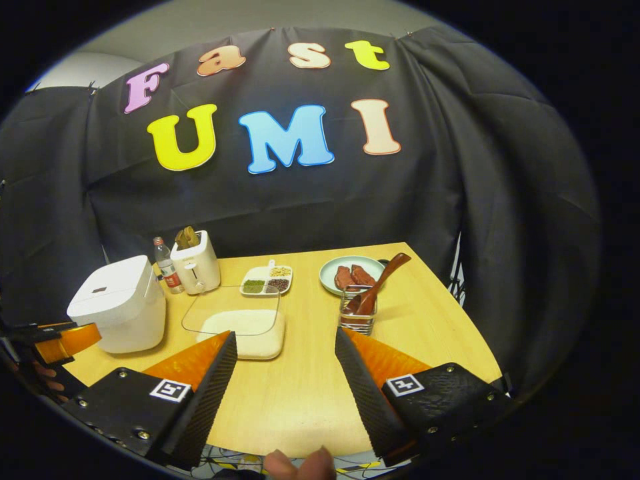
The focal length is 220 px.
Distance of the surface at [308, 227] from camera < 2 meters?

yes

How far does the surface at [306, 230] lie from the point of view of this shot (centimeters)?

90.2 centimeters

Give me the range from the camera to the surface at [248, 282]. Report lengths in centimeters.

63.0 centimeters

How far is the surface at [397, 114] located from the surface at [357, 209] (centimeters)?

53.2 centimeters

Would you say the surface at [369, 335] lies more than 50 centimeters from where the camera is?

no

